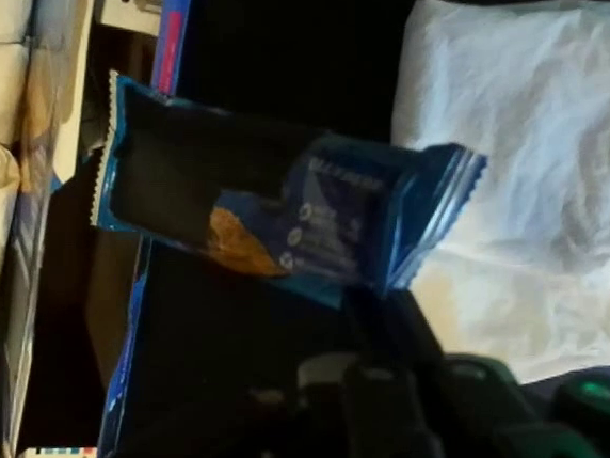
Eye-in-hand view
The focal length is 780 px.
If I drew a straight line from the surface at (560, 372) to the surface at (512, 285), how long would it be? 3.5 in
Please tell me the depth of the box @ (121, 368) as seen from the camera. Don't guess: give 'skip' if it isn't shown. 10.5 in
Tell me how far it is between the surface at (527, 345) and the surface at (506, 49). 7.5 in
